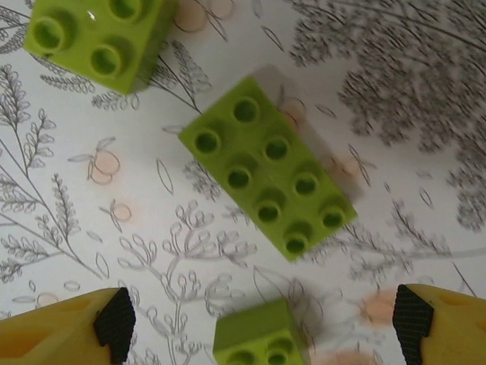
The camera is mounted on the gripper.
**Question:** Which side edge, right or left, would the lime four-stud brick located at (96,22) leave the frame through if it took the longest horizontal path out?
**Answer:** right

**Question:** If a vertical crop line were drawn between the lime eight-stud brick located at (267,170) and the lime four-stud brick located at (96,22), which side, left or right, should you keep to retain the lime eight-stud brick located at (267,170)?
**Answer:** right

